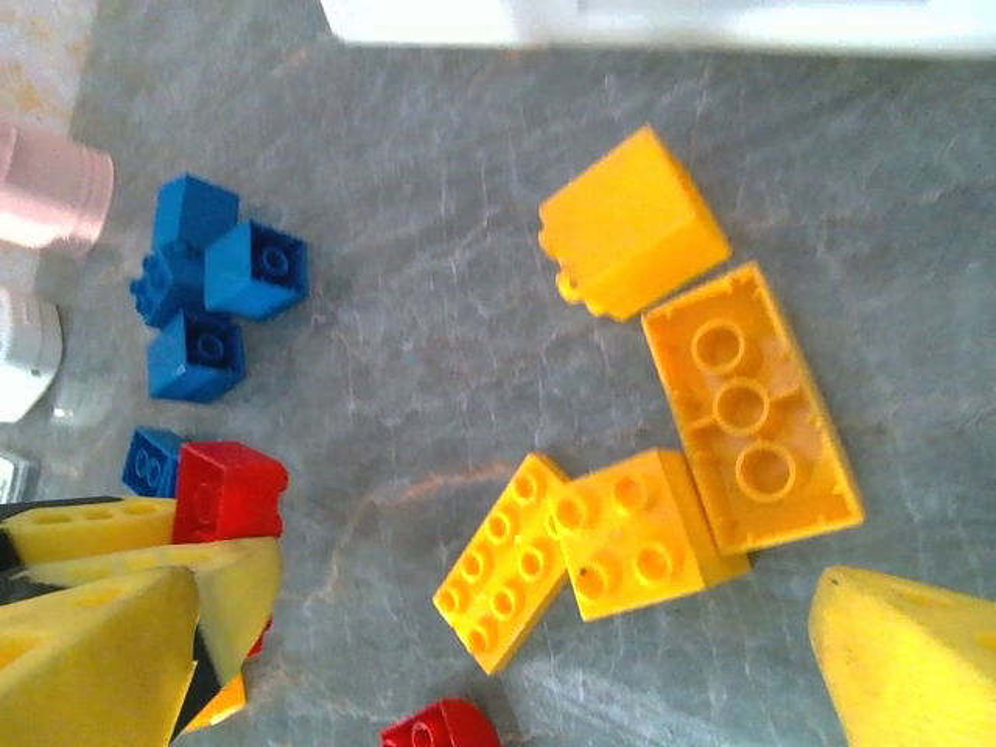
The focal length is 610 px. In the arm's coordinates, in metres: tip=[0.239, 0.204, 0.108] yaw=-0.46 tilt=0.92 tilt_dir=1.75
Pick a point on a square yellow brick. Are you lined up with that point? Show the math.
Square yellow brick: pixel (638, 545)
Going straight down, the gripper lands at: (647, 573)
Gap right in the image ≈ -0.003 m
Gap up in the image ≈ 0.006 m
Image right, in the arm's axes = (cos(yaw), sin(yaw)) = (cos(-0.46), sin(-0.46)) = (0.896, -0.444)
Image up, in the arm's axes = (-sin(yaw), cos(yaw)) = (0.444, 0.896)
Move = gap right · image right + gap up · image up = -0.003 · (0.896, -0.444) + 0.006 · (0.444, 0.896) = (0.000, 0.007) m
Goal = tip + move = (0.239, 0.204) + (0.000, 0.007) = (0.239, 0.211) m
Distance to move = √(0.000² + 0.007²) = 0.007 m
Lined up (within 0.02 m)? 0.007 < 0.02, so yes
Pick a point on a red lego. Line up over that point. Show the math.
Red lego: pixel (452, 722)
Going straight down, the gripper lands at: (647, 573)
Gap right in the image ≈ -0.078 m
Gap up in the image ≈ -0.049 m
Image right, in the arm's axes = (cos(yaw), sin(yaw)) = (cos(-0.46), sin(-0.46)) = (0.896, -0.444)
Image up, in the arm's axes = (-sin(yaw), cos(yaw)) = (0.444, 0.896)
Move = gap right · image right + gap up · image up = -0.078 · (0.896, -0.444) + (-0.049) · (0.444, 0.896) = (-0.092, -0.009) m
Goal = tip + move = (0.239, 0.204) + (-0.092, -0.009) = (0.147, 0.195) m
Distance to move = √((-0.092)² + (-0.009)²) = 0.092 m
Lined up before the move (within 0.02 m)? 0.092 ≥ 0.02, so no
